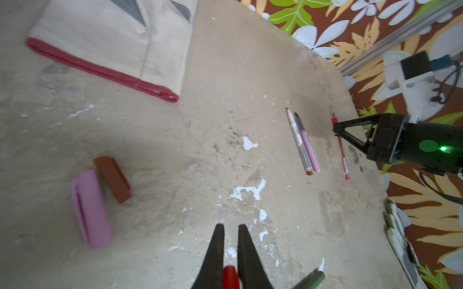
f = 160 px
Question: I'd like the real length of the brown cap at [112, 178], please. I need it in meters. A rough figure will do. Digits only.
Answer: 0.04

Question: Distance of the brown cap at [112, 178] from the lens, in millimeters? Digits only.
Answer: 140

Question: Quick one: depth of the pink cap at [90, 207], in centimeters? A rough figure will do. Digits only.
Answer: 13

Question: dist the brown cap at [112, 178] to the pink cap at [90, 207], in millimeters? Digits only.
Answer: 24

